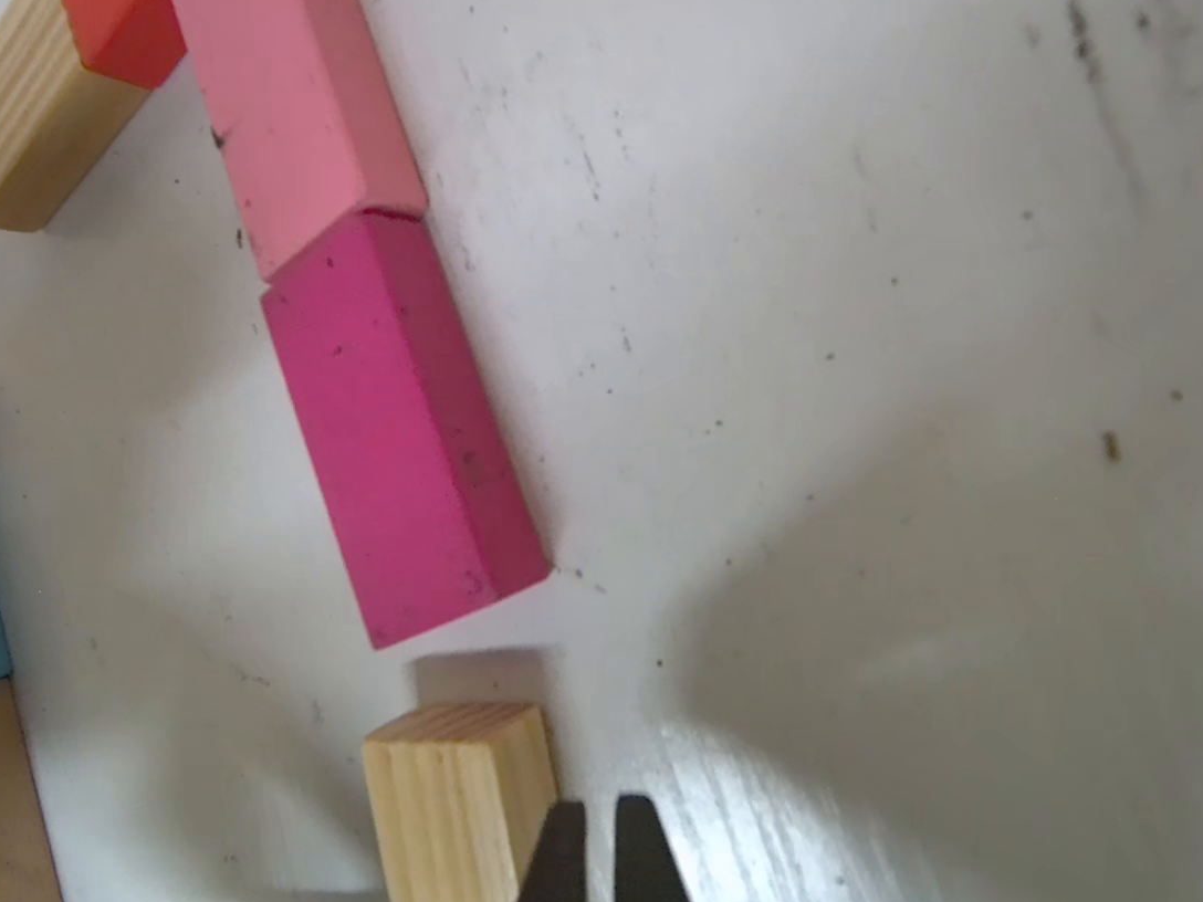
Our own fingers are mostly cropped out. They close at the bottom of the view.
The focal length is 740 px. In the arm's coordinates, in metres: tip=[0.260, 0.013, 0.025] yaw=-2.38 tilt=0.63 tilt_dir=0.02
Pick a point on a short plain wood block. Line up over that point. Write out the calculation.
Short plain wood block: pixel (453, 832)
Going straight down, the gripper lands at: (666, 760)
Gap right in the image: about -0.032 m
Gap up in the image: about -0.013 m
Image right, in the arm's axes = (cos(yaw), sin(yaw)) = (cos(-2.38), sin(-2.38)) = (-0.724, -0.690)
Image up, in the arm's axes = (-sin(yaw), cos(yaw)) = (0.690, -0.724)
Move = gap right * image right + gap up * image up = -0.032 * (-0.724, -0.690) + (-0.013) * (0.690, -0.724) = (0.014, 0.031) m
Goal = tip + move = (0.260, 0.013) + (0.014, 0.031) = (0.274, 0.044) m
Distance to move = sqrt(0.014^2 + 0.031^2) = 0.034 m
Lined up before moving (within 0.02 m)? 0.034 >= 0.02, so no
